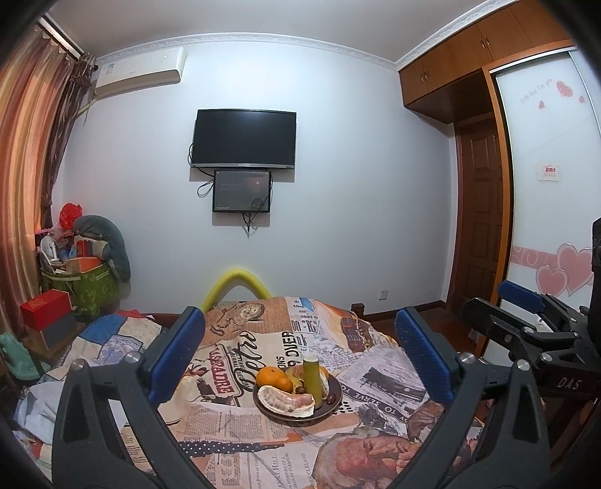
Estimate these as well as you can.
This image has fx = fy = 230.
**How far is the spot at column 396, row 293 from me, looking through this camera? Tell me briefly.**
The z-distance from the camera to the spot at column 396, row 293 is 2.04 m.

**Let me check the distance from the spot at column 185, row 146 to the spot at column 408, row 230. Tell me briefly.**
Straight-line distance, the spot at column 185, row 146 to the spot at column 408, row 230: 1.99 m.

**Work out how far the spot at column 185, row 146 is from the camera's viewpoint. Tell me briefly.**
The spot at column 185, row 146 is at a depth of 1.42 m.

